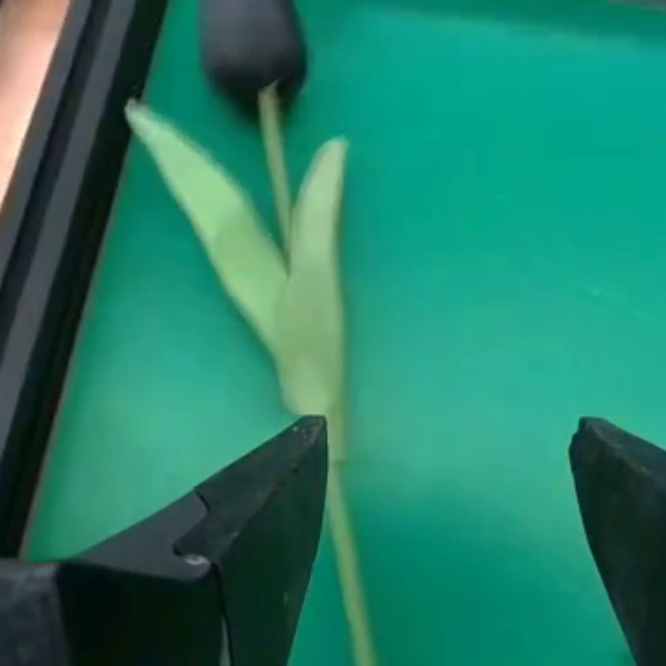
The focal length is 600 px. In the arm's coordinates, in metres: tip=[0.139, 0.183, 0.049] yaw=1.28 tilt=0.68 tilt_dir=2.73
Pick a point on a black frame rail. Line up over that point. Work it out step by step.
Black frame rail: at (23, 278)
Spot straight below the gripper: (392, 478)
Error right in the picture: about -0.106 m
Error up in the picture: about 0.054 m
Picture right, in the arm's axes = (cos(yaw), sin(yaw)) = (cos(1.28), sin(1.28)) = (0.287, 0.958)
Picture up, in the arm's axes = (-sin(yaw), cos(yaw)) = (-0.958, 0.287)
Move = error right * picture right + error up * picture up = -0.106 * (0.287, 0.958) + 0.054 * (-0.958, 0.287) = (-0.082, -0.086) m
Goal = tip + move = (0.139, 0.183) + (-0.082, -0.086) = (0.057, 0.097) m
Distance to move = sqrt((-0.082)^2 + (-0.086)^2) = 0.119 m
Lined up before moving (within 0.02 m)? 0.119 >= 0.02, so no
